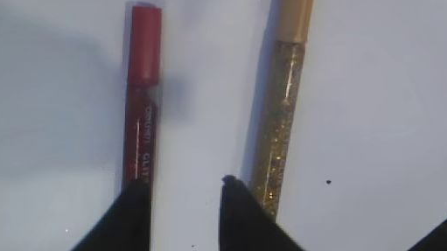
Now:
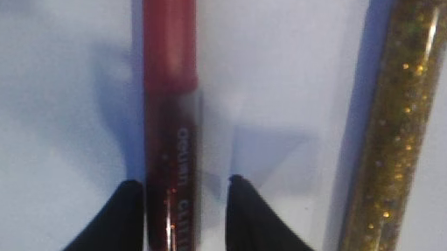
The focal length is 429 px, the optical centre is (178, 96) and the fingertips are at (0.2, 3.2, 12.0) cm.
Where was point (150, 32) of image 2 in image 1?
[134, 51]
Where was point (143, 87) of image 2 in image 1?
[127, 81]
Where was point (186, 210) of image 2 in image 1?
[148, 160]
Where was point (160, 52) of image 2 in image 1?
[139, 63]
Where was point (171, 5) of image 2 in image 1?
[147, 36]
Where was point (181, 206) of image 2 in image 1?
[145, 157]
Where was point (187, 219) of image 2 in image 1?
[149, 166]
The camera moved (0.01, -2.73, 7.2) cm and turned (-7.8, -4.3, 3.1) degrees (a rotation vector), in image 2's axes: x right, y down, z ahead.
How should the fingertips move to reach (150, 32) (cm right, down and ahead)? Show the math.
Same point in image 1: (134, 51)
Lens distortion: small
With the camera's turn undone = (134, 51) rotated by (7.8, 4.3, -3.1) degrees = (162, -7)
Disparity in y = -7 - 32 = -39 px
Pixels from centre = -7 - 96 = -103 px
Depth = (focal length * move down - pixels from centre * move ahead) / disparity = (429 * (-2.73) - (-103) * 7.2) / (-39) = (-1171.17 - (-741.6)) / (-39) = -429.57 / (-39) = 11.0 cm
Right of the camera = (x - centre x) * depth / focal length = (150 - 178) * 11.0 / 429 = -0.7 cm
Down from the camera = (y - centre y) * depth / focal length = (32 - 96) * 11.0 / 429 = -1.6 cm
From the fingertips = (right, down, depth) - fingertips = (-0.7, -1.6, 11.0) - (0.2, 3.2, 12.0) = (-0.9, -4.8, -1.0) cm
Between the fingers? no
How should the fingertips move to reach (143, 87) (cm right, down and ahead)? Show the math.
Same point in image 1: (127, 81)
Lens distortion: small
With the camera's turn undone = (127, 81) rotated by (7.8, 4.3, -3.1) degrees = (157, 24)
Disparity in y = 24 - 87 = -63 px
Pixels from centre = 24 - 96 = -72 px
Depth = (focal length * move down - pixels from centre * move ahead) / disparity = (429 * (-2.73) - (-72) * 7.2) / (-63) = (-1171.17 - (-518.4)) / (-63) = -652.77 / (-63) = 10.4 cm
Right of the camera = (x - centre x) * depth / focal length = (143 - 178) * 10.4 / 429 = -0.8 cm
Down from the camera = (y - centre y) * depth / focal length = (87 - 96) * 10.4 / 429 = -0.2 cm
From the fingertips = (right, down, depth) - fingertips = (-0.8, -0.2, 10.4) - (0.2, 3.2, 12.0) = (-1.0, -3.4, -1.6) cm
Between the fingers? no
